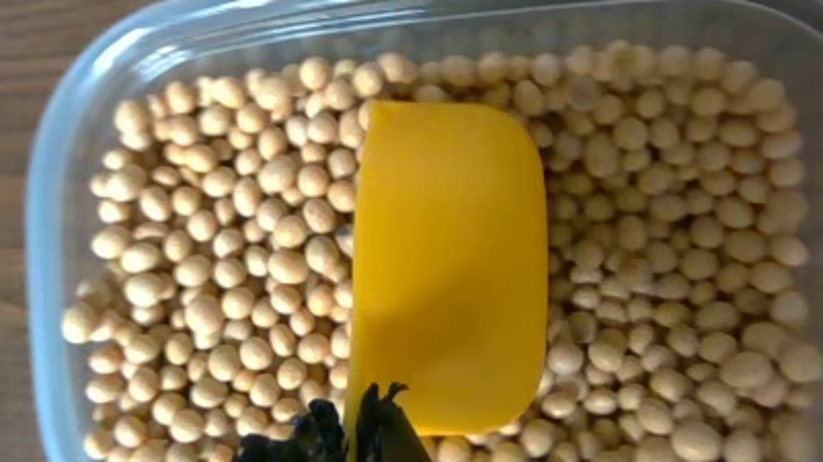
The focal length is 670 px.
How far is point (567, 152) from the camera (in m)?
0.129
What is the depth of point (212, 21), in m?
0.125
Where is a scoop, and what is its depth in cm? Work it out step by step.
Position in the image: (450, 278)
Opposite edges: (444, 435), (457, 102)
Span in pixels = sqrt((457 - 444)**2 + (435 - 102)**2) = 333 px
Physical span ~ 5.8 cm
Distance = focal length * physical span / span in pixels = 670 * 5.8 / 333 = 11.7 cm
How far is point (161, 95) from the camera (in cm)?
13.8
